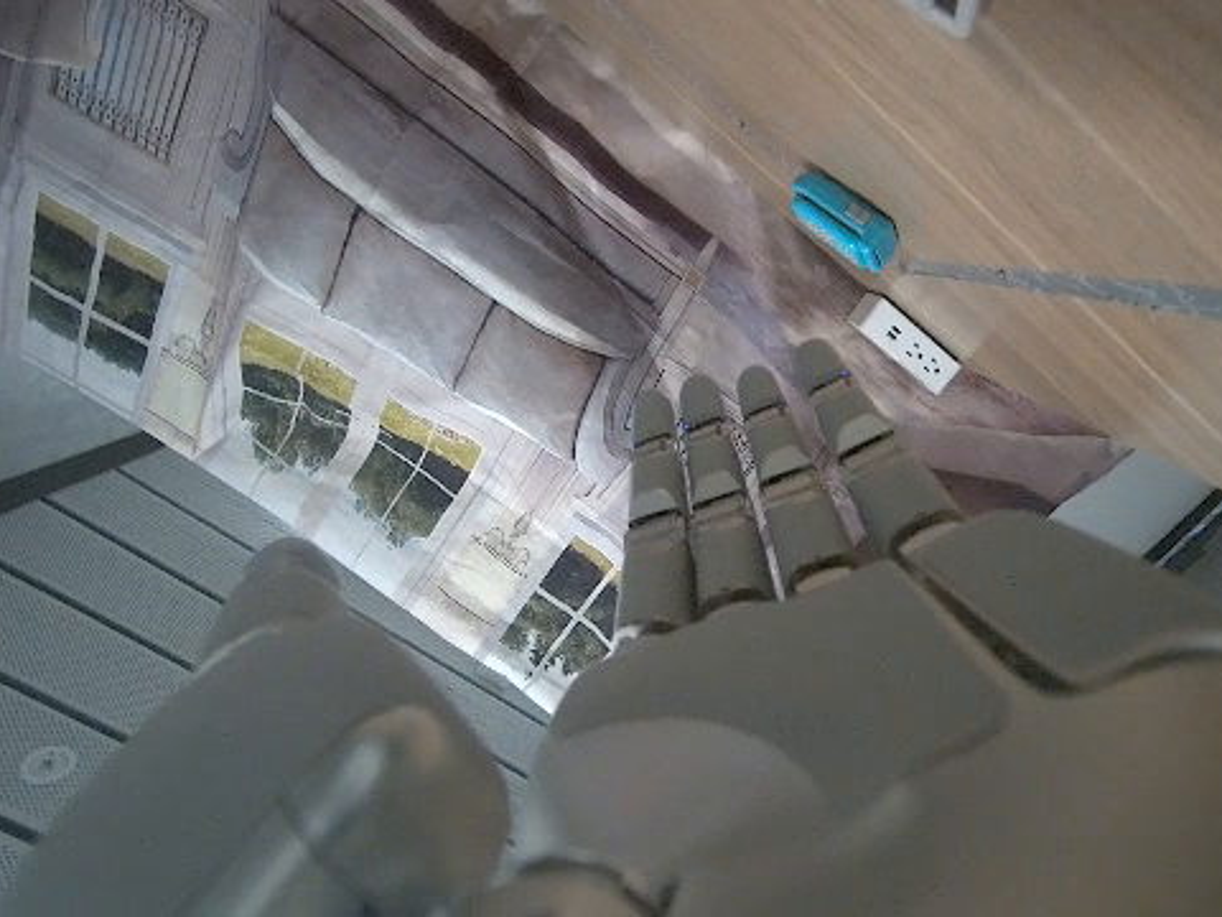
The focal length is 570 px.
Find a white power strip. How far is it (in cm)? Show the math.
Location: (879, 319)
Edges: (861, 303), (948, 381)
Apparent size = sqrt((948 - 861)^2 + (381 - 303)^2) = 117 px
Real size ≈ 14.6 cm
Depth = focal length * real size / apparent size = 570 * 14.6 / 117 = 71.1 cm
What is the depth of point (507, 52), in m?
0.697
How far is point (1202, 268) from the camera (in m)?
0.188
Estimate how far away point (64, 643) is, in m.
1.284
